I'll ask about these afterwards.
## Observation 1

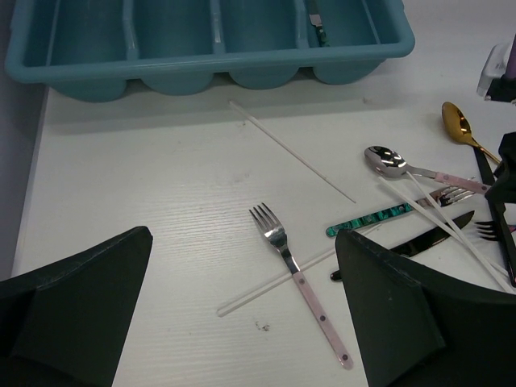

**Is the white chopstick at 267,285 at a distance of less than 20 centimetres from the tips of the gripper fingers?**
no

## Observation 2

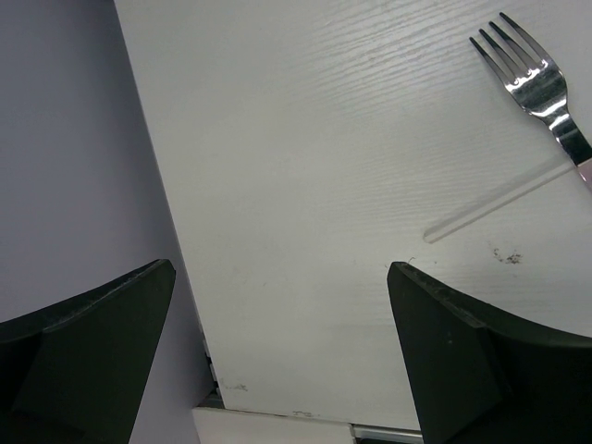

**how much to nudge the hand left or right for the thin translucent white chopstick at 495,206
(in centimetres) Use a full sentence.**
The side offset from the fingertips to the thin translucent white chopstick at 495,206 works out to 13.8 centimetres right.

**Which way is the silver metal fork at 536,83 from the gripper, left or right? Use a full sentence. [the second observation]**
With respect to the fingers, the silver metal fork at 536,83 is located on the right.

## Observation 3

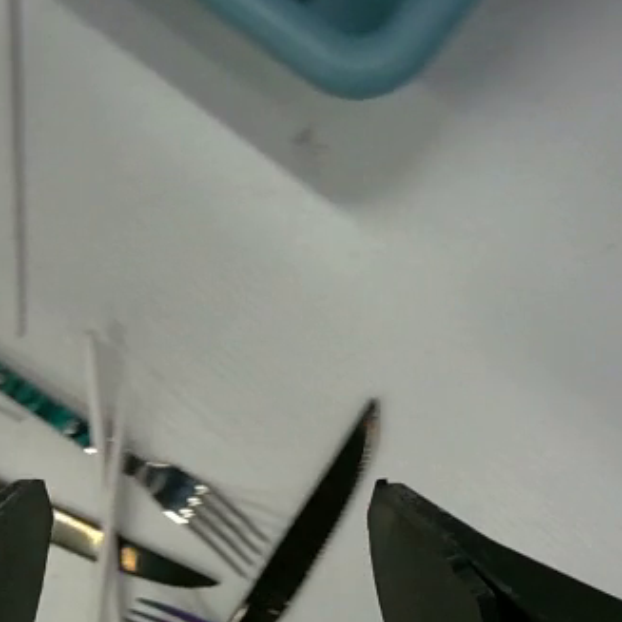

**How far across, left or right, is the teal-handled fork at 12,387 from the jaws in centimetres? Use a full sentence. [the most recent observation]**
Relative to the jaws, the side-to-side position of the teal-handled fork at 12,387 is 9.8 centimetres left.

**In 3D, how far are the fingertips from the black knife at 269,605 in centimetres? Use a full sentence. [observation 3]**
The gap between the jaw tips and the black knife at 269,605 is about 22.7 centimetres.

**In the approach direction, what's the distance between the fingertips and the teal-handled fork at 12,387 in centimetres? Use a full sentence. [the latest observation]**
Counting only the direction the gripper points, the teal-handled fork at 12,387 is ahead of the jaw tips by 16.7 centimetres.

